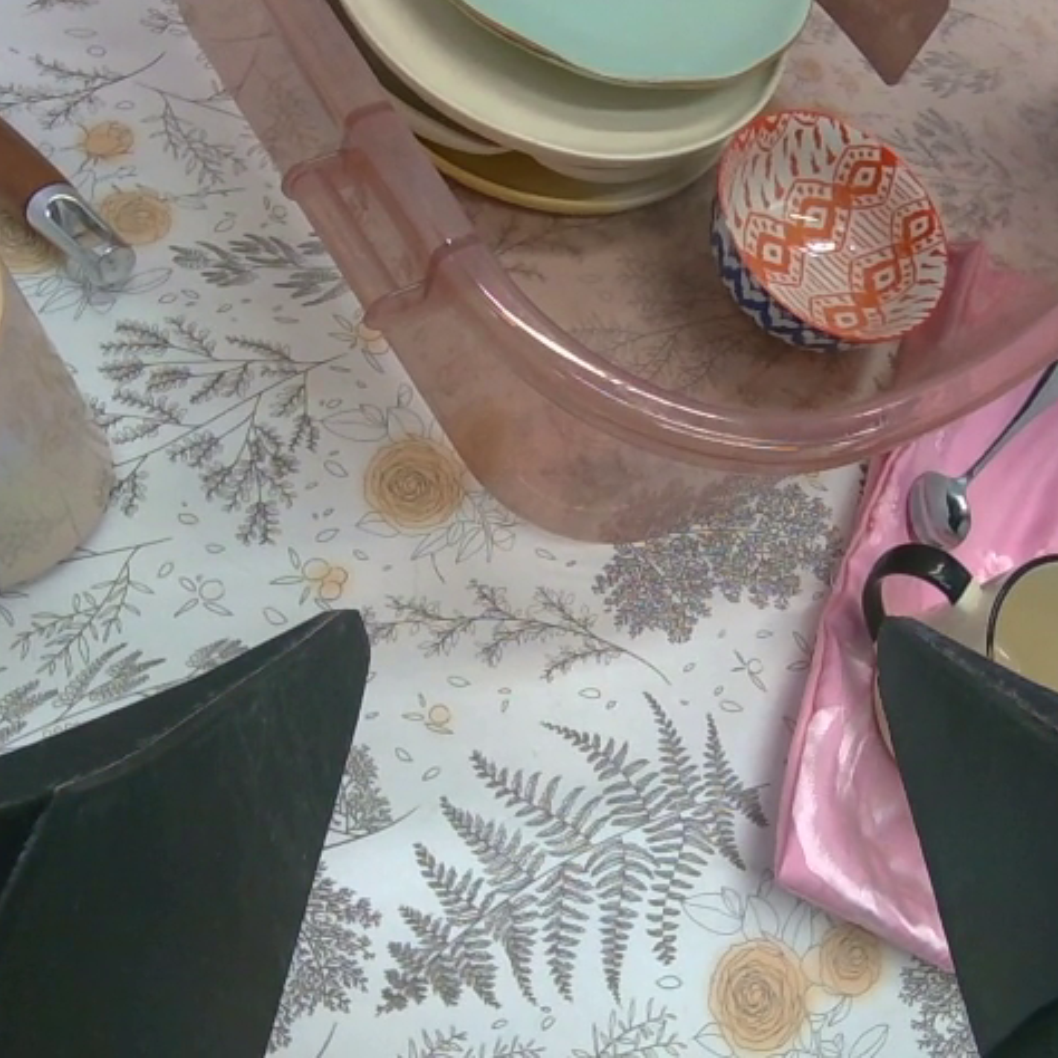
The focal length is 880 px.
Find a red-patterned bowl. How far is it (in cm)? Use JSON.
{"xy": [835, 226], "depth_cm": 43.4}
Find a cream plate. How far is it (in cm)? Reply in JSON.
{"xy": [518, 99], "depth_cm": 35.1}
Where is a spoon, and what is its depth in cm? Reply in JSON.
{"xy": [940, 516], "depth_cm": 39.9}
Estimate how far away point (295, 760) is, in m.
0.119
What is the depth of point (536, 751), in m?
0.332
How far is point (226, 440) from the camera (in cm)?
33.7
